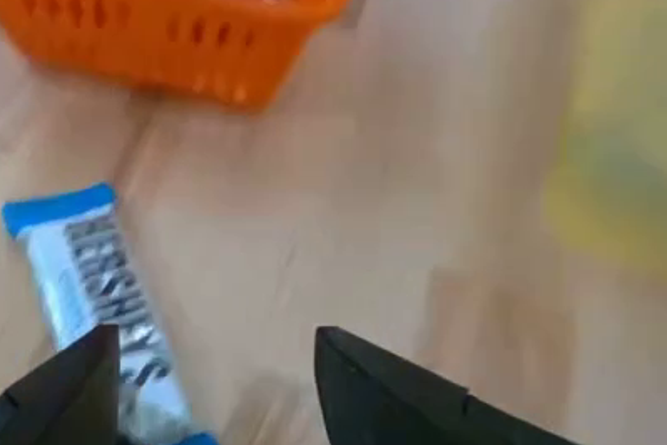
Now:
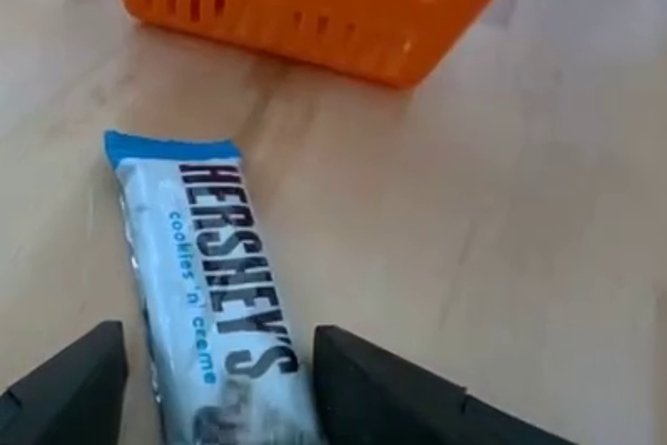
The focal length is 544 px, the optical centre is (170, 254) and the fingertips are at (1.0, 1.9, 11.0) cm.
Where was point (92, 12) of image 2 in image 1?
out of view
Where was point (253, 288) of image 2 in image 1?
[132, 317]
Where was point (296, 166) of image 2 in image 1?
[164, 194]
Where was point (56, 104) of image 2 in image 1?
out of view
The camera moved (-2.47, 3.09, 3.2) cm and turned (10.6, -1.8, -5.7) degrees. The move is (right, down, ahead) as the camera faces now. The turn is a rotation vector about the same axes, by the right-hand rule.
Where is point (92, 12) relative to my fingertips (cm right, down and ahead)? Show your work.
In image 1: out of view, so can't triangulate
Depth ≈ 14.7 cm
Right of the camera = (x - centre x) × depth / focal length = (92 - 170) × 14.7 / 544 = -2.1 cm
Down from the camera = (y - centre y) × depth / focal length = (12 - 254) × 14.7 / 544 = -6.5 cm
Offset = (right, down, depth) - fingertips = (-2.1, -6.5, 14.7) - (1.0, 1.9, 11.0) = (-3.1, -8.4, 3.7) cm
If I closed now, would that point be between the fingertips? no
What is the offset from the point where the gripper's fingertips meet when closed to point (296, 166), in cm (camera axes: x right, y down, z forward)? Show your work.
In image 1: (164, 194)
Lens distortion: small
Without the rotation = (164, 194) rotated by (-10.6, 1.8, 5.7) degrees = (182, 295)
Shift in y = 295 - 166 = 129 px
Pixels from centre = 295 - 254 = 41 px
Depth = (focal length × move down - pixels from centre × move ahead) / shift = (544 × 3.09 - 41 × 3.2) / 129 = (1680.96 - 131.2) / 129 = 1549.76 / 129 = 12.0 cm
Right of the camera = (x - centre x) × depth / focal length = (296 - 170) × 12.0 / 544 = 2.8 cm
Down from the camera = (y - centre y) × depth / focal length = (166 - 254) × 12.0 / 544 = -1.9 cm
Offset = (right, down, depth) - fingertips = (2.8, -1.9, 12.0) - (1.0, 1.9, 11.0) = (1.8, -3.8, 1.0) cm
If I closed now, would that point be between the fingertips? no
